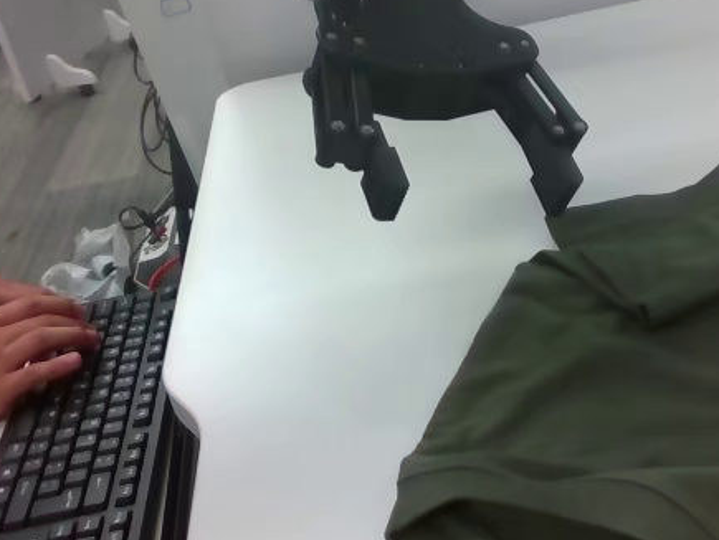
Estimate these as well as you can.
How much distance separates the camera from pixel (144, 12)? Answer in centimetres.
Depth: 155.7cm.
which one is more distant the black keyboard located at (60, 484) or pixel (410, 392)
Looks like the black keyboard located at (60, 484).
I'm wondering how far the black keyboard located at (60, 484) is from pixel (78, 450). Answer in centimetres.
Estimated: 3.5cm.
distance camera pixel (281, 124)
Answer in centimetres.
Maybe 71.1cm.
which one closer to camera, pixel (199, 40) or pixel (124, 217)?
Should be pixel (199, 40).
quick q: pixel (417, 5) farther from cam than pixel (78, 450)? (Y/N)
N
